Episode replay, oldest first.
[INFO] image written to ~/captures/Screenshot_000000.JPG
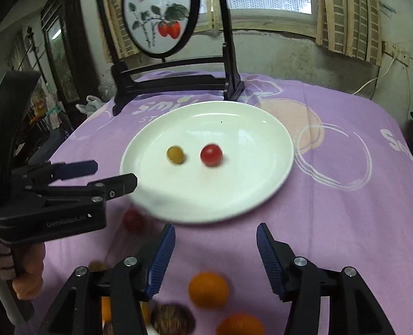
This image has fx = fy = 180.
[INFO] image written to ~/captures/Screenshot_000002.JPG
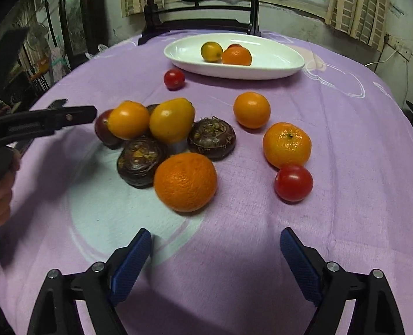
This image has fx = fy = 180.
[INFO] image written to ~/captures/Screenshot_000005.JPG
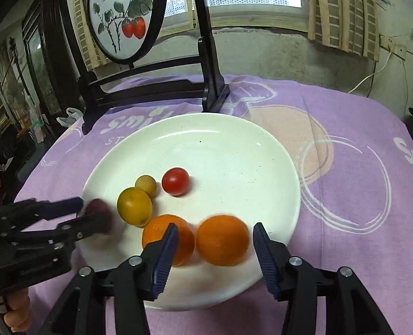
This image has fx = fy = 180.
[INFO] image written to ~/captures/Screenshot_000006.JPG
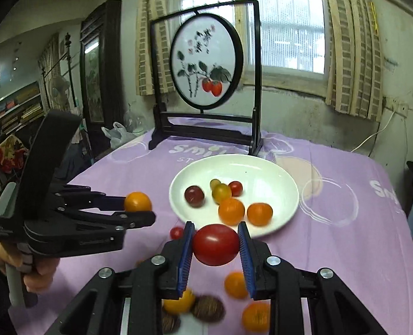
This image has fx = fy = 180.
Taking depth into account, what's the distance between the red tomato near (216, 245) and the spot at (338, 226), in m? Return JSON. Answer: {"answer_m": 0.290}
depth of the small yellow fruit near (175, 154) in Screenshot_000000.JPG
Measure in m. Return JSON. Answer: {"answer_m": 0.260}
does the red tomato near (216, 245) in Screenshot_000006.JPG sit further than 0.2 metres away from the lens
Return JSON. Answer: {"answer": false}
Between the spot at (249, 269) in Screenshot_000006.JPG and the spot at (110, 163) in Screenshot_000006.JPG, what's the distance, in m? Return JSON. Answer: {"answer_m": 0.551}
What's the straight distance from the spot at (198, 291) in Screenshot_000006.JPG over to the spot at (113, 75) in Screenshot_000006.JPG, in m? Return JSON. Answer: {"answer_m": 1.703}
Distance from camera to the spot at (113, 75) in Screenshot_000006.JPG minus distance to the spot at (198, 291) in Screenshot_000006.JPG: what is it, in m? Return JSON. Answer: {"answer_m": 1.098}
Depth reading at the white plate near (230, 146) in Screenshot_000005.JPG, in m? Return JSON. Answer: {"answer_m": 0.234}
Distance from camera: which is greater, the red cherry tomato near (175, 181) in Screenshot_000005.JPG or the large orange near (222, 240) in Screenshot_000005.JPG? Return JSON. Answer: {"answer": "red cherry tomato"}
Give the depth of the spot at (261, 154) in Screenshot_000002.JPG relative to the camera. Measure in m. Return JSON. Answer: {"answer_m": 0.158}
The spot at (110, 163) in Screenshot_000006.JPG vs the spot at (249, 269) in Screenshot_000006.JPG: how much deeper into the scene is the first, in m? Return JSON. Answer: {"answer_m": 0.440}
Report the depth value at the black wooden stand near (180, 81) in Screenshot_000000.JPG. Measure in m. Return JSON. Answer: {"answer_m": 0.420}
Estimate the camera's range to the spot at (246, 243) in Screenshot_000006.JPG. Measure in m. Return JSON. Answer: {"answer_m": 0.093}
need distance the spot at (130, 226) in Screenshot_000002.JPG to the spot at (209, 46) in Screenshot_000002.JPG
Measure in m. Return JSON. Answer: {"answer_m": 0.289}
